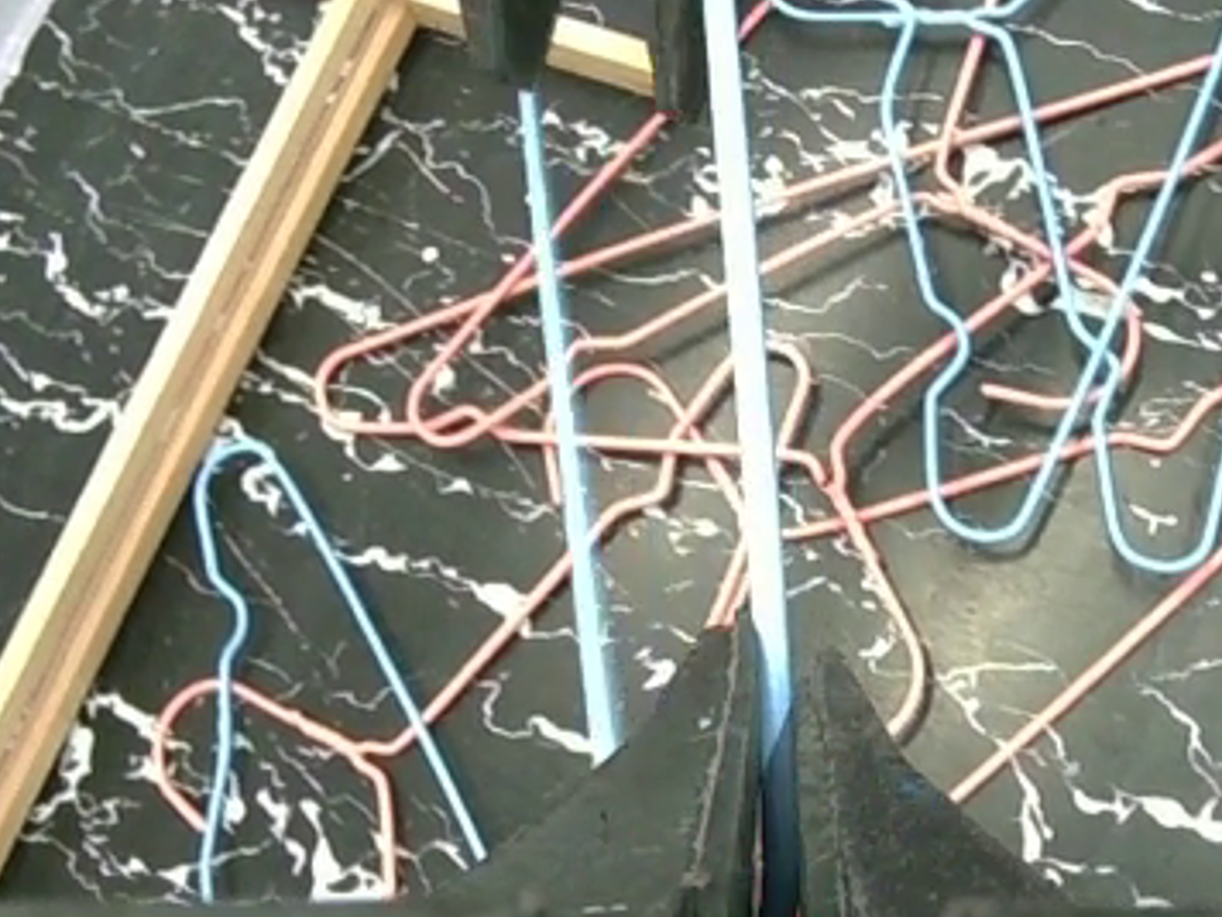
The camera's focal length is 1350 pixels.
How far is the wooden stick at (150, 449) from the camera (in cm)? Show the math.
Physical size ≈ 3.4 cm
Edges: (115, 432), (192, 471)
Size in the image = √((192 - 115)² + (471 - 432)²) = 86 px
Depth = focal length × physical size / size in the image = 1350 × 3.4 / 86 = 53.4 cm
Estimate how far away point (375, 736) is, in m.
0.523
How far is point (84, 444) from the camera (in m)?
0.584
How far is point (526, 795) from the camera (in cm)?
50.4
